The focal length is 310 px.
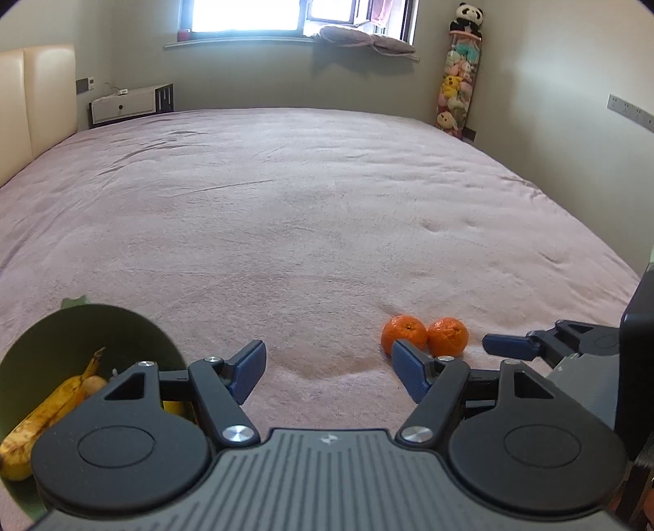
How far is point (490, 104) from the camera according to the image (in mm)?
1826

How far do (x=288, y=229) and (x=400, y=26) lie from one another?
2472 millimetres

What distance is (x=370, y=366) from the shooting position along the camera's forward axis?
0.29 m

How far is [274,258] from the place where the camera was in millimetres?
406

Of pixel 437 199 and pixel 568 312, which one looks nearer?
pixel 568 312

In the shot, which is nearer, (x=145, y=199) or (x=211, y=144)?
(x=145, y=199)

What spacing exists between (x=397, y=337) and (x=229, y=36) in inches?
88.94

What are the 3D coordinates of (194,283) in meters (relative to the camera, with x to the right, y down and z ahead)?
(-0.166, 0.013, 0.351)

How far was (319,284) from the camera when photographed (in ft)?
1.23

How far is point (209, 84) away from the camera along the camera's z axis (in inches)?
67.54

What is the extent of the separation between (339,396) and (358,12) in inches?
135.18

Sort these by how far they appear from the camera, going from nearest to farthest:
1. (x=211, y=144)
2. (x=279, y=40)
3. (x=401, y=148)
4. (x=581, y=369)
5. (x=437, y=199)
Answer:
1. (x=581, y=369)
2. (x=437, y=199)
3. (x=211, y=144)
4. (x=401, y=148)
5. (x=279, y=40)

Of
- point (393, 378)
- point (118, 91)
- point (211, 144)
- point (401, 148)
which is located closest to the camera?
point (393, 378)

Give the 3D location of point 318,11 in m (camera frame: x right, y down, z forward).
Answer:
(-0.116, -2.836, 2.383)

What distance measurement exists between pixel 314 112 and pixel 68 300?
4.324ft

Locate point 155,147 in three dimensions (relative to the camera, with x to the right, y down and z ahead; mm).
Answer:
(-542, -392, 778)

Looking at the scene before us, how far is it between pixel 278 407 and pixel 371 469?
219 millimetres

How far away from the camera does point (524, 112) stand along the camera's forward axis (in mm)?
1550

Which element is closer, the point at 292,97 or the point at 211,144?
the point at 211,144

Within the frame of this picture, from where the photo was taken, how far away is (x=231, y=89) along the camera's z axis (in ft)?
5.85

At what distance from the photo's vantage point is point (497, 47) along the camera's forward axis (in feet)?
5.09

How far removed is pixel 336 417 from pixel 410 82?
2504 mm

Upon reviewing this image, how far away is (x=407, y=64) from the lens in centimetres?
191.9
